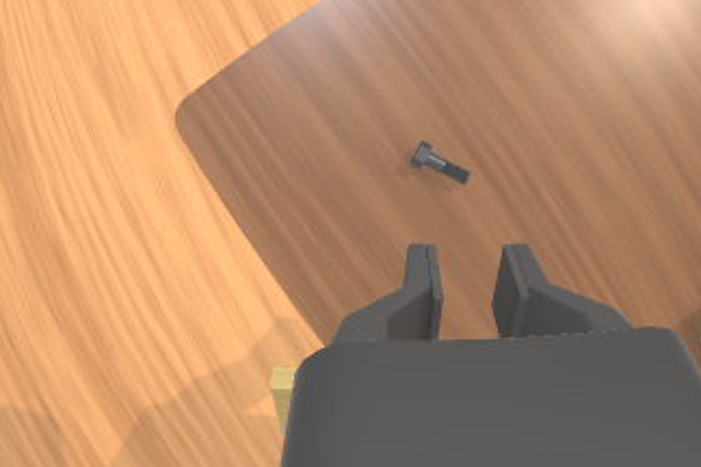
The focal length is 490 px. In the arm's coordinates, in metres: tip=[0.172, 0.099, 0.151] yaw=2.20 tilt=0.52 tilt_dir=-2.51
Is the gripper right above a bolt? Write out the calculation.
Bolt: pixel (438, 163)
Spot straight below the gripper: (440, 252)
Gap right in the image ~ -0.003 m
Gap up in the image ~ 0.035 m
Image right, in the arm's axes = (cos(yaw), sin(yaw)) = (cos(2.20), sin(2.20)) = (-0.589, 0.808)
Image up, in the arm's axes = (-sin(yaw), cos(yaw)) = (-0.808, -0.589)
Move = gap right * image right + gap up * image up = -0.003 * (-0.589, 0.808) + 0.035 * (-0.808, -0.589) = (-0.027, -0.023) m
New position = tip + move = (0.172, 0.099) + (-0.027, -0.023) = (0.145, 0.076) m
Distance to move = sqrt((-0.027)**2 + (-0.023)**2) = 0.035 m
Lined up (within 0.02 m)? 0.035 >= 0.02, so no
